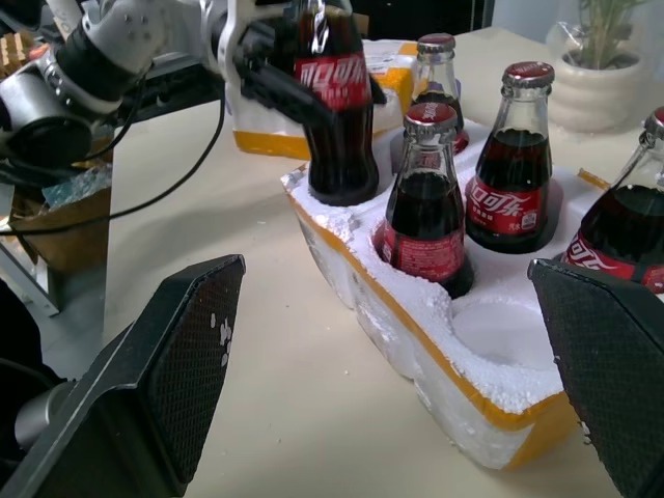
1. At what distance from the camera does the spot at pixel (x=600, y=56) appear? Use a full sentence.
The camera sees the spot at pixel (x=600, y=56) at a depth of 49.1cm.
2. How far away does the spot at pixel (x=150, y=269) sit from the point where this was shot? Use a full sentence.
The estimated depth of the spot at pixel (x=150, y=269) from the camera is 44.5cm.
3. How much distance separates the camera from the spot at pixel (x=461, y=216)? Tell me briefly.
The spot at pixel (x=461, y=216) sits 24.8cm from the camera.
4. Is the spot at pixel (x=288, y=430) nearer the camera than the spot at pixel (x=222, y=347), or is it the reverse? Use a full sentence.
In this photo, of the spot at pixel (x=288, y=430) and the spot at pixel (x=222, y=347), the one closer to the camera is the spot at pixel (x=222, y=347).
